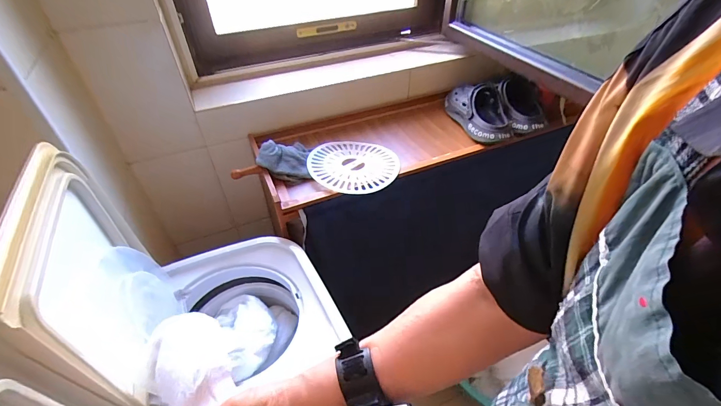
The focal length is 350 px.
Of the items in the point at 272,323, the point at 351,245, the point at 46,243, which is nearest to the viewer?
the point at 46,243

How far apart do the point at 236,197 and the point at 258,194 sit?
6.6cm

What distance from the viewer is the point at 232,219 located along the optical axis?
3.629 feet

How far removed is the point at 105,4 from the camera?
64.8 centimetres

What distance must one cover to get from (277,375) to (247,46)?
0.887 meters

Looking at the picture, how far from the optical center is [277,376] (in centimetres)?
73.6

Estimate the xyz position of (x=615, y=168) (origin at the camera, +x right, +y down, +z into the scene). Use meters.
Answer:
(0.155, -0.021, 0.212)

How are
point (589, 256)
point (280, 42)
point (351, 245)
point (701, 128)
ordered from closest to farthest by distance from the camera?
point (701, 128) < point (589, 256) < point (351, 245) < point (280, 42)

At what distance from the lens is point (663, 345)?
13.6 cm

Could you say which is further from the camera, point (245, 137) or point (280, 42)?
point (280, 42)

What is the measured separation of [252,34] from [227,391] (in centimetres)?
95.2

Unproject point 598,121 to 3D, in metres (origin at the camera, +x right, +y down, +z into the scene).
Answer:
(0.150, -0.051, 0.221)

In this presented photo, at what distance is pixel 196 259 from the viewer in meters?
0.728

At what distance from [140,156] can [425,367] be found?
839 mm

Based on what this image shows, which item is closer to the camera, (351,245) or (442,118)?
(351,245)

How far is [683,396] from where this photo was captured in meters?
0.130

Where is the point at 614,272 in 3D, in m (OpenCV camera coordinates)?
(0.141, 0.039, 0.194)

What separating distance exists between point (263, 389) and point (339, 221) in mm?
481

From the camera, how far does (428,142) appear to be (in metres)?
0.968

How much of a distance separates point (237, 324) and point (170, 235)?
490 mm

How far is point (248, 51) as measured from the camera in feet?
3.454

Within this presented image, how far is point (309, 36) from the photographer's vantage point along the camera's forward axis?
1.085 m
